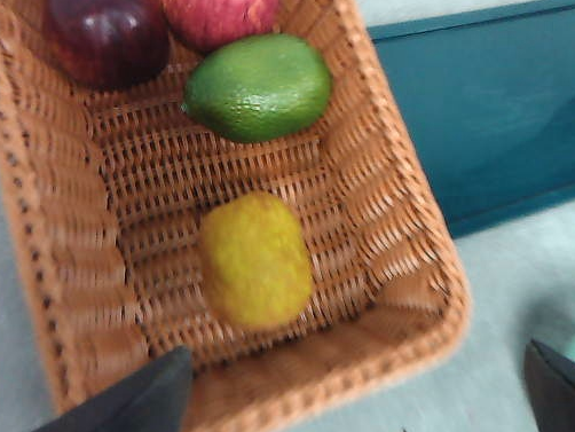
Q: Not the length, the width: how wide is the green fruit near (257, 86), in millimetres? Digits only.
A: 55
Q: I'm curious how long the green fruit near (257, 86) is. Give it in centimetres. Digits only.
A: 8.3
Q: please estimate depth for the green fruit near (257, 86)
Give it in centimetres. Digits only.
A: 27.8
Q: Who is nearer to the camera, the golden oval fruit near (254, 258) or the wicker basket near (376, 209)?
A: golden oval fruit
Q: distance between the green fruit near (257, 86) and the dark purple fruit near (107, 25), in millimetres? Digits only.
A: 77
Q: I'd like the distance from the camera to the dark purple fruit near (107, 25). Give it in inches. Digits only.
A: 10.3
